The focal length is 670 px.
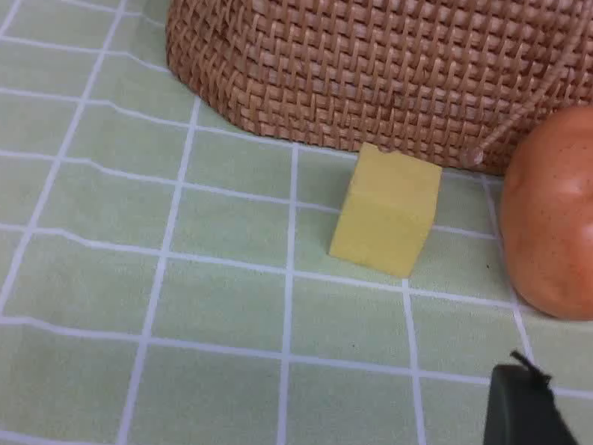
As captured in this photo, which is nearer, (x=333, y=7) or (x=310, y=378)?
(x=310, y=378)

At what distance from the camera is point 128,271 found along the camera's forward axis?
0.813ft

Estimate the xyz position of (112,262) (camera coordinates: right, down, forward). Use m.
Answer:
(-0.066, 0.014, 0.249)

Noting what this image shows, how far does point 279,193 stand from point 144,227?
6.0 centimetres

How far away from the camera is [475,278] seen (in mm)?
282

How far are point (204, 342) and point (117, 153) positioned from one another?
10.1 centimetres

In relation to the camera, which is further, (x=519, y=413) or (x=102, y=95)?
(x=102, y=95)

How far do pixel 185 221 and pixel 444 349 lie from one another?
0.112m

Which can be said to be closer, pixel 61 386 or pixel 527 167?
pixel 61 386

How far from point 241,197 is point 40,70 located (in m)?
0.114

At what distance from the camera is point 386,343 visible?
247 millimetres

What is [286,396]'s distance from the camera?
0.223 metres

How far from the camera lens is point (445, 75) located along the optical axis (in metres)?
0.289

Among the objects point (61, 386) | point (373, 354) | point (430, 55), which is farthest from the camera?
point (430, 55)

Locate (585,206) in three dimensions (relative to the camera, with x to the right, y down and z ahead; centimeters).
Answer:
(10.6, -0.6, 24.5)

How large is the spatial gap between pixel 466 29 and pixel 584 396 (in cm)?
15.2

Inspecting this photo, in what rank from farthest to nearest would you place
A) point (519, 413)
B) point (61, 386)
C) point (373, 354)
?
point (373, 354)
point (61, 386)
point (519, 413)

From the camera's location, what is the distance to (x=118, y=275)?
0.245m

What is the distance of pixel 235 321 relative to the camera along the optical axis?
9.48 inches

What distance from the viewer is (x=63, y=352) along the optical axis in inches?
8.62

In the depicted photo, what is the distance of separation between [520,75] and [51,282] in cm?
20.6

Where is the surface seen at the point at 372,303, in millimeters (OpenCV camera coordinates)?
(30, 31, 260)

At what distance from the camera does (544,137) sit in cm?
27.1
